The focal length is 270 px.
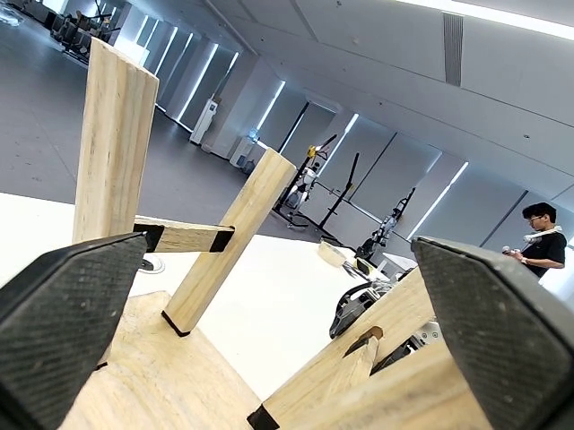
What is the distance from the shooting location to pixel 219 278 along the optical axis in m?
0.300

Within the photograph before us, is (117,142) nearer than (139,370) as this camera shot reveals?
Yes

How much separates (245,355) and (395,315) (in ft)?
0.668

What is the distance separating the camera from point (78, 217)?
15.1cm

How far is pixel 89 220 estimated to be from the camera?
0.475 ft

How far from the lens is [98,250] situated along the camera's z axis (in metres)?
0.070

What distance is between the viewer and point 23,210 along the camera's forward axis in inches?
13.21

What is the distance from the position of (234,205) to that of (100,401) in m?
0.200

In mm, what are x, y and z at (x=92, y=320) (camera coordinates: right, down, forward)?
(-48, 22, 66)

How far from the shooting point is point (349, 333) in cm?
25.5

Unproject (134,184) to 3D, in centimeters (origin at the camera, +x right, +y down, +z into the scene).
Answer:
(-8.0, -2.4, 14.2)

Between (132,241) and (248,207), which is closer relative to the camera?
(132,241)

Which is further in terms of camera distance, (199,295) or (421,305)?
(199,295)

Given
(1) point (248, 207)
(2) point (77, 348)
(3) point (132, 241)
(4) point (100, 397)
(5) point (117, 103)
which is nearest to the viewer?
(2) point (77, 348)

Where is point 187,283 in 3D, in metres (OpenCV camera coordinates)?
(-0.113, 0.062, 0.309)

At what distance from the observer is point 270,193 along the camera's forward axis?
27.9 cm

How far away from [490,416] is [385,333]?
0.201 meters

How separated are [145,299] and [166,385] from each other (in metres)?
0.116

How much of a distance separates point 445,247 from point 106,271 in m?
0.093

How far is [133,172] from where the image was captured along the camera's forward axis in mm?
145

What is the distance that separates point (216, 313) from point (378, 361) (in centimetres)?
23.2

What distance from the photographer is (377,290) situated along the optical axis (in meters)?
0.312

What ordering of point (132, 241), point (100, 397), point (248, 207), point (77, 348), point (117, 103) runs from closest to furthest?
point (77, 348) < point (132, 241) < point (117, 103) < point (100, 397) < point (248, 207)
